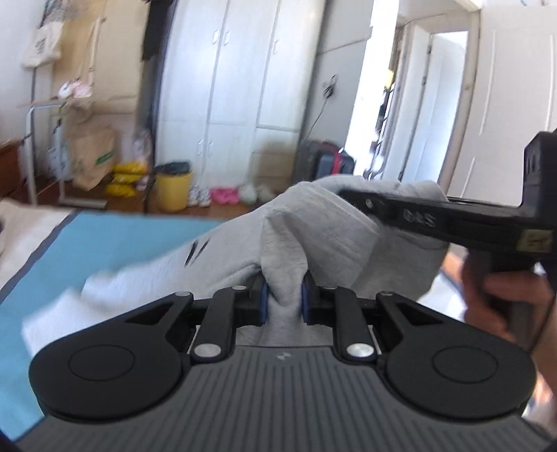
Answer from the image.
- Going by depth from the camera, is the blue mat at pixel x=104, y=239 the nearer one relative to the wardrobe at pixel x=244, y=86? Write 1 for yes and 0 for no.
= 1
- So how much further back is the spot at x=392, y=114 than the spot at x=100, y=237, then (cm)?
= 199
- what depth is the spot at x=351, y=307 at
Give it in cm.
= 8
